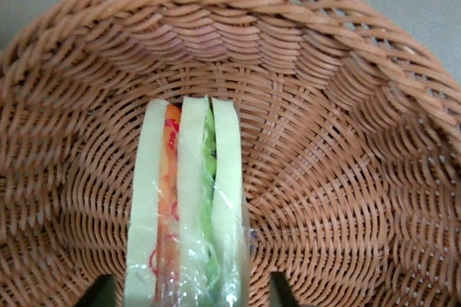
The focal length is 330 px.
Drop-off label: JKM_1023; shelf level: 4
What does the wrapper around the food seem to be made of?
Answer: Clear plastic
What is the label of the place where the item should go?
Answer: The item should go to the place labelled JKM_1023.
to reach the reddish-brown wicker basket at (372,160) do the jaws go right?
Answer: yes
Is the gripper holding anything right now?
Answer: It doesn't appear to be gripping anything; its dark fingertips are apart at the bottom edge of the view.
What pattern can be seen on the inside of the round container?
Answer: It has a woven pattern of thin strands crossing over and under upright ribs.
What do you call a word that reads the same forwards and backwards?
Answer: A palindrome
